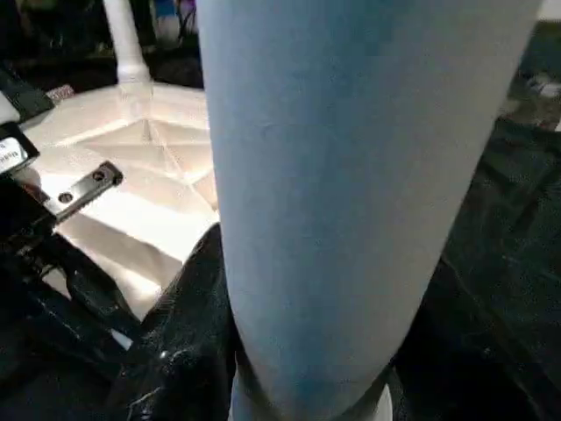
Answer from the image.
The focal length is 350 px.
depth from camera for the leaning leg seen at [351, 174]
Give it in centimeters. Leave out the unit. 4.7
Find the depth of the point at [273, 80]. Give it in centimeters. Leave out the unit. 4.4
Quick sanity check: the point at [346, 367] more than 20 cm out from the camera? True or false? false
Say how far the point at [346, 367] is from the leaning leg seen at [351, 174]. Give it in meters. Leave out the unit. 0.042
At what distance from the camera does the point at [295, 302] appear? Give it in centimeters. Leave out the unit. 6.0
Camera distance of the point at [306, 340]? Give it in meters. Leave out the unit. 0.064
